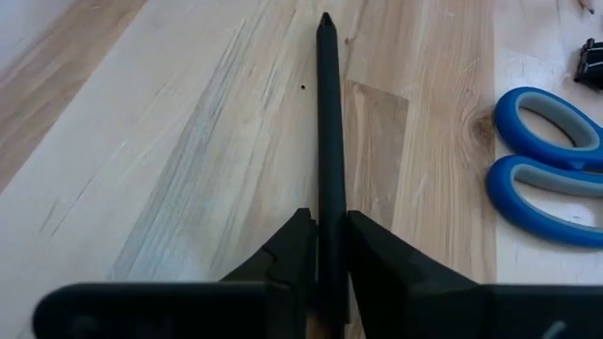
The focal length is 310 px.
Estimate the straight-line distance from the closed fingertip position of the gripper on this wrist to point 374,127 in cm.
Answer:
3.9

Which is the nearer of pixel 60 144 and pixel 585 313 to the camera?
pixel 585 313

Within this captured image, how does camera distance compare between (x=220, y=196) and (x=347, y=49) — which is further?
(x=347, y=49)

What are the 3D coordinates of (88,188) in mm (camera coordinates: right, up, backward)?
(-61, -5, -86)

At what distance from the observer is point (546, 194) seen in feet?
0.377

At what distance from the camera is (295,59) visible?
0.368ft

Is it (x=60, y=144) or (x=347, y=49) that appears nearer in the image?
(x=60, y=144)

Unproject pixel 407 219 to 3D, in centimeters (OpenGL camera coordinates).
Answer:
(3.5, -1.6, -10.1)

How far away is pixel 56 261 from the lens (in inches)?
3.12

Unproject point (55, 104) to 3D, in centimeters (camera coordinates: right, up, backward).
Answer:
(-7.5, 2.1, -9.2)

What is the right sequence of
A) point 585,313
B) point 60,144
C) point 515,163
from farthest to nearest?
point 515,163 > point 60,144 > point 585,313

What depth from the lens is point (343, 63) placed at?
0.116 metres

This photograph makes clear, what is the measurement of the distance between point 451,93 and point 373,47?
36 millimetres

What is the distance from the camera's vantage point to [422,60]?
12.4 centimetres

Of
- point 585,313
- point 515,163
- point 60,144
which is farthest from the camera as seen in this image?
point 515,163

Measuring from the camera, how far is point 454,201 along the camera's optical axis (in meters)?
0.107

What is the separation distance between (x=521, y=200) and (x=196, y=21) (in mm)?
132

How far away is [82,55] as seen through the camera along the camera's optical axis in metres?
0.098

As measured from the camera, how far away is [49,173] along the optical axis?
0.086 m

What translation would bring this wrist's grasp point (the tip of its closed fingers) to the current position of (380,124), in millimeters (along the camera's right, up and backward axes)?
(18, 37, -1)

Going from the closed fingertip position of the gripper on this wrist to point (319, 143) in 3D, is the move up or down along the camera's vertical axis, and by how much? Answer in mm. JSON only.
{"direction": "up", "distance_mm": 29}

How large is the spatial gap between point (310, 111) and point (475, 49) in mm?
83

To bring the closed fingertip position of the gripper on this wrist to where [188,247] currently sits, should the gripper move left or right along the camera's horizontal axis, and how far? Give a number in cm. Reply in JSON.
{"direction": "left", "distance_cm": 4.2}

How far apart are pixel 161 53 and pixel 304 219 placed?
0.244 ft

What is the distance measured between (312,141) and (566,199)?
101 millimetres

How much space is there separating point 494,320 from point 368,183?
68 mm

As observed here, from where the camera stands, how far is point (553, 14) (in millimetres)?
149
